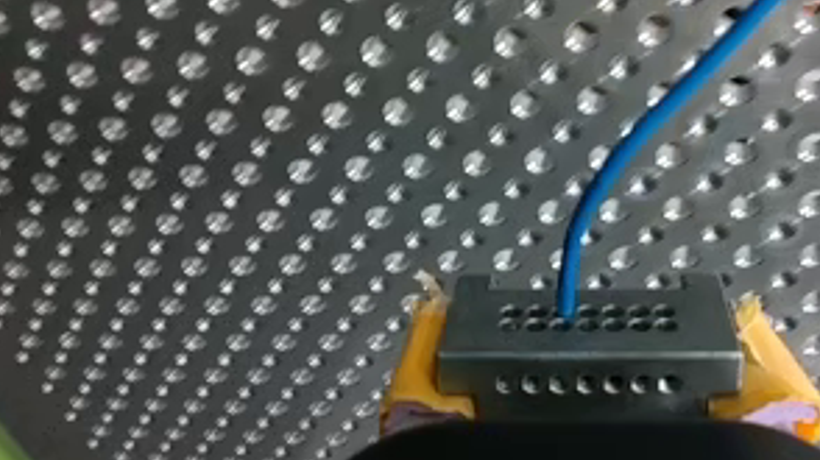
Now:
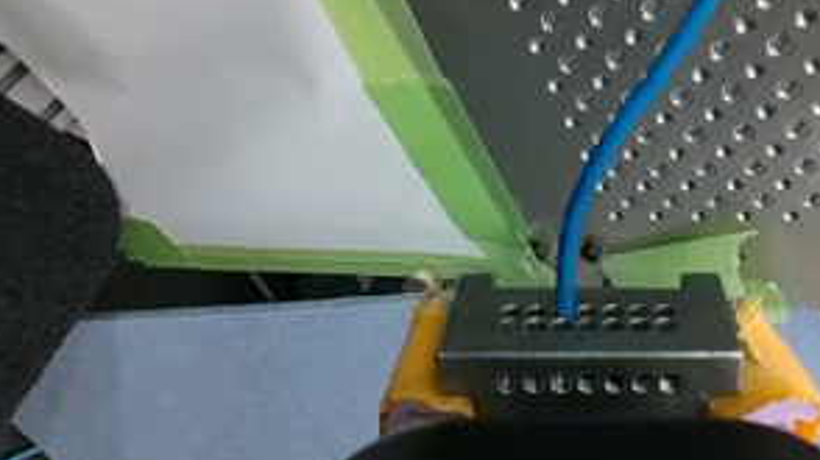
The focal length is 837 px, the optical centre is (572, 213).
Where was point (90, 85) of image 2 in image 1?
out of view
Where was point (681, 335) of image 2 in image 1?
on the gripper
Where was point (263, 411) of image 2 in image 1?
out of view
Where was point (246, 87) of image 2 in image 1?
out of view
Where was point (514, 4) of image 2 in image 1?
[22, 358]
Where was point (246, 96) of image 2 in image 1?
out of view
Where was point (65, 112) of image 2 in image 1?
out of view
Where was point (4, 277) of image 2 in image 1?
out of view
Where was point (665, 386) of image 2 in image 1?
moved
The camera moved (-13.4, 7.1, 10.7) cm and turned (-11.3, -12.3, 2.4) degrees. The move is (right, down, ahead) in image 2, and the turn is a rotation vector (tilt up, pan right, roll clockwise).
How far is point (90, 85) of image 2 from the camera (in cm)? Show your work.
In image 1: out of view, so can't triangulate
Estimated depth ~ 46.3 cm
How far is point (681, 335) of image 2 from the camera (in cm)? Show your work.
In image 1: it moves with the camera, so can't triangulate
Estimated depth ~ 11.2 cm
